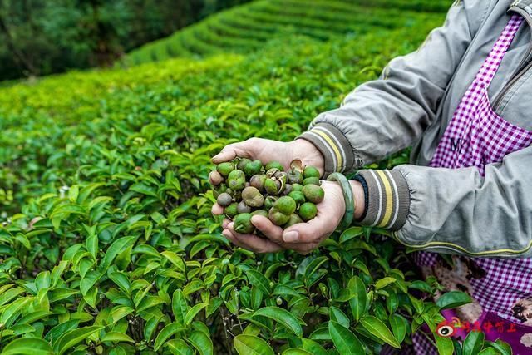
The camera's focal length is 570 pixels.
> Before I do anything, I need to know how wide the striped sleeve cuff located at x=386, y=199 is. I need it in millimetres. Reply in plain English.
About 86 mm across.
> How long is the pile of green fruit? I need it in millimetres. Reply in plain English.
162 mm.
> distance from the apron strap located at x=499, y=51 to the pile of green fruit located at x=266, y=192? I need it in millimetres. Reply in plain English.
Roughly 424 mm in a straight line.
